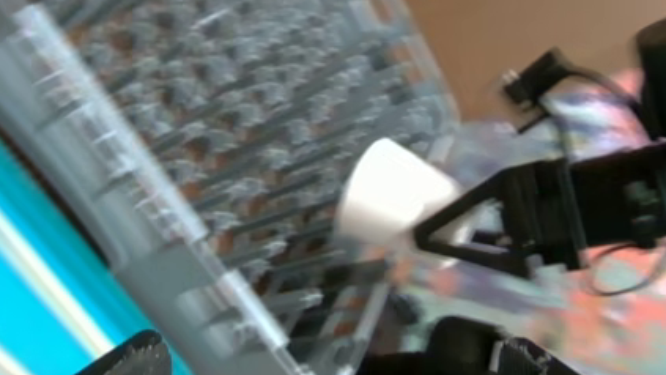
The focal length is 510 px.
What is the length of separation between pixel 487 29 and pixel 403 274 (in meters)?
0.402

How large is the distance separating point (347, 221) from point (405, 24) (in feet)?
1.388

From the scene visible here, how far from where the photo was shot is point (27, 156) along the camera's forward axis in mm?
324

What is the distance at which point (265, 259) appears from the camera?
47.1 cm

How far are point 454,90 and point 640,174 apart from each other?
597 mm

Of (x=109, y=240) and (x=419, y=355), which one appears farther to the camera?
(x=419, y=355)

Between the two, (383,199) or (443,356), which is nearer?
(383,199)

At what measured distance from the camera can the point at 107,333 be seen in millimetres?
354

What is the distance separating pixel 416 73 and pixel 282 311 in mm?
400

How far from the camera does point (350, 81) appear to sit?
0.658 m

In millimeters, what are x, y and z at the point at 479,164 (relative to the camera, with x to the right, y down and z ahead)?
(266, -42, 924)

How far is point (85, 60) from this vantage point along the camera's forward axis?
38.9 cm

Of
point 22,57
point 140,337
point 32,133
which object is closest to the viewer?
point 140,337

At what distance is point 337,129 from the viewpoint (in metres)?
0.613

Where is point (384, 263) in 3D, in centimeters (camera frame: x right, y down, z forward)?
(5.0, 7.3, 49.1)

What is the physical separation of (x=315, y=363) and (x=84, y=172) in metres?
0.227

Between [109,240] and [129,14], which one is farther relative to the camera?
[129,14]

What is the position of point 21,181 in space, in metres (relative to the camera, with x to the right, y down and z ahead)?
(-0.200, -0.004, 0.326)

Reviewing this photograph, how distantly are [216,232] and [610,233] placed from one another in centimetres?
29.7

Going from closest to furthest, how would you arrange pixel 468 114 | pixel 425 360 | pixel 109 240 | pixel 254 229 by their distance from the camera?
pixel 109 240 < pixel 425 360 < pixel 254 229 < pixel 468 114

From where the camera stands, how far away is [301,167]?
0.547 m

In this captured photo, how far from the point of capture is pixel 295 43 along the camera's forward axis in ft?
1.958

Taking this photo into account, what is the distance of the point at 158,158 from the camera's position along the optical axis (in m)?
0.416
